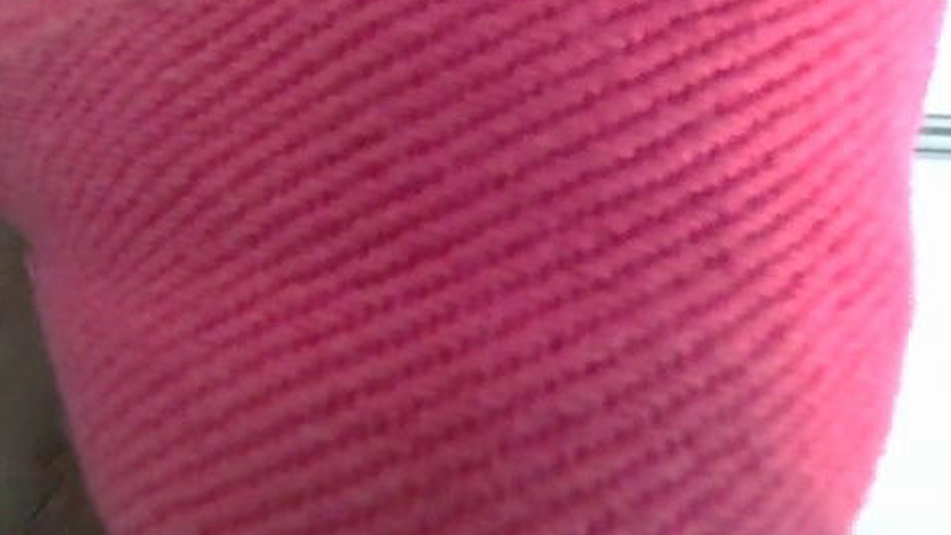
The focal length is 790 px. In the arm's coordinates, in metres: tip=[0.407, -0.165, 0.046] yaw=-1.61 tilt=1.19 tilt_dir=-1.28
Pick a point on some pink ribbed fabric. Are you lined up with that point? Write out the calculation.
Pink ribbed fabric: pixel (441, 136)
Where the gripper would land if lowered straight down: (233, 390)
Gap right in the picture ≈ -0.035 m (measured in the arm's xy plane; from this camera angle, the point appears right of the landing spot)
Gap up in the picture ≈ 0.042 m
Picture right, in the arm's axes = (cos(yaw), sin(yaw)) = (cos(-1.61), sin(-1.61)) = (-0.039, -0.999)
Picture up, in the arm's axes = (-sin(yaw), cos(yaw)) = (0.999, -0.039)
Move = gap right · picture right + gap up · picture up = -0.035 · (-0.039, -0.999) + 0.042 · (0.999, -0.039) = (0.043, 0.033) m
Target = tip + move = (0.407, -0.165) + (0.043, 0.033) = (0.450, -0.132) m
Distance to move = √(0.043² + 0.033²) = 0.054 m
Lined up (within 0.02 m)? 0.054 ≥ 0.02, so no
